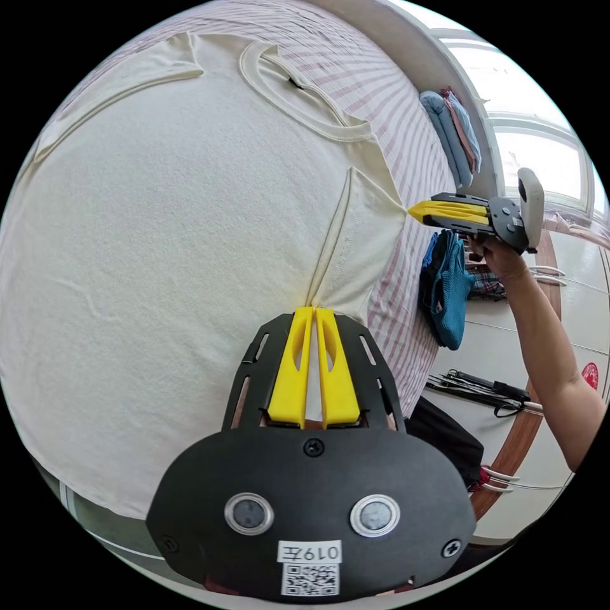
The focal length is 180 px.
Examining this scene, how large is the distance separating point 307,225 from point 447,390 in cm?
136.4

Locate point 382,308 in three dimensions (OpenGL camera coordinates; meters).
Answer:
(0.129, 0.001, -0.290)

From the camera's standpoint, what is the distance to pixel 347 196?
0.646ft

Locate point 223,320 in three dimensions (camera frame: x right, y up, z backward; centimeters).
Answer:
(-7.0, -0.9, -13.9)

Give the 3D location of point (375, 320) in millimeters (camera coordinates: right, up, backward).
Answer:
(112, -19, -283)

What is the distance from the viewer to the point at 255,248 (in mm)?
146

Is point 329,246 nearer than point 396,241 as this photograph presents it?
Yes

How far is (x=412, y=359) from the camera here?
0.41 metres

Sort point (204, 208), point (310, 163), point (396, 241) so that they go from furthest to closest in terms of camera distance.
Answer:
point (396, 241)
point (310, 163)
point (204, 208)

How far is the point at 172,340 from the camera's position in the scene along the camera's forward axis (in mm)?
115

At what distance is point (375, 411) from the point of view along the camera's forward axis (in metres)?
0.06

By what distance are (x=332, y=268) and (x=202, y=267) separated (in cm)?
13.2

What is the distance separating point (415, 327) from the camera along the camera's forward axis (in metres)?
0.39

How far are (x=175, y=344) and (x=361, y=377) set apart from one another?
5.32 inches

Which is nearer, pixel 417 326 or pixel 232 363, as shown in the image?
pixel 232 363

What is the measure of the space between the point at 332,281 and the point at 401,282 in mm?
190

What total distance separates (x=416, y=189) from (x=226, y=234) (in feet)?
1.53

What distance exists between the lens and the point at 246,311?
0.493ft

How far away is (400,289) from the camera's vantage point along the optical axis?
0.31m

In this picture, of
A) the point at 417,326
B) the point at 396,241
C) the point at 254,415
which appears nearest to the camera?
the point at 254,415

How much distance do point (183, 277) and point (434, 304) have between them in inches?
17.98

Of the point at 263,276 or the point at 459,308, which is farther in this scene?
the point at 459,308

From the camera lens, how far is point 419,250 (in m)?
0.37
